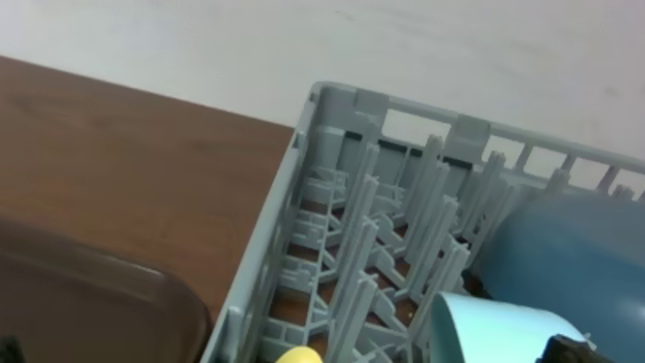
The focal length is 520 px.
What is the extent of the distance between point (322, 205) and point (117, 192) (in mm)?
175

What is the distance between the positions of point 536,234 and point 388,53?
0.993 ft

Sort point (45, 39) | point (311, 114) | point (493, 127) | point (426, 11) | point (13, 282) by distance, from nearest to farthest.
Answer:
point (13, 282) < point (311, 114) < point (493, 127) < point (426, 11) < point (45, 39)

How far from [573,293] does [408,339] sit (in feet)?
0.319

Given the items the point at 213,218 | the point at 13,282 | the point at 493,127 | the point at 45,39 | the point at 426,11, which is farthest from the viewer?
the point at 45,39

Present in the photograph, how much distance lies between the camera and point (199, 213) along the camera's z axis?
1.384 feet

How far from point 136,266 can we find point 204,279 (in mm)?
47

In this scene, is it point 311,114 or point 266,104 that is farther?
point 266,104

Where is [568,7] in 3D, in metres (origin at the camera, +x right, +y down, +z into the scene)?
(0.241, -0.172, 0.536)

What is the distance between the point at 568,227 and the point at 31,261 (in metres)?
0.337

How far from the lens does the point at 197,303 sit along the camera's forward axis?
1.058 feet

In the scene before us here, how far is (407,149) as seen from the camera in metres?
0.476

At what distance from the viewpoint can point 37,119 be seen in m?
0.490

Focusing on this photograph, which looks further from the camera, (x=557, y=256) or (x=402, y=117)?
(x=402, y=117)

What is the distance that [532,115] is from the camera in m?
0.589

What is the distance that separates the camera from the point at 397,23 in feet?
1.817

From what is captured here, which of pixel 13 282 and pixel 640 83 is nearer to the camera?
pixel 13 282

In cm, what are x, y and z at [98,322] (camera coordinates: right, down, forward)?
(-13.3, 8.4, 29.6)

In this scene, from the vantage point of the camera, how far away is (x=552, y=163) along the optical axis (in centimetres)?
50.6

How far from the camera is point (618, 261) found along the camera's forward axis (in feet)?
0.945

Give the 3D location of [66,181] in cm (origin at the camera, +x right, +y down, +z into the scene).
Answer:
(-21.3, 0.0, 41.2)

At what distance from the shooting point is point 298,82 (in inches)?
23.27

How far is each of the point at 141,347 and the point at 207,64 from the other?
379mm
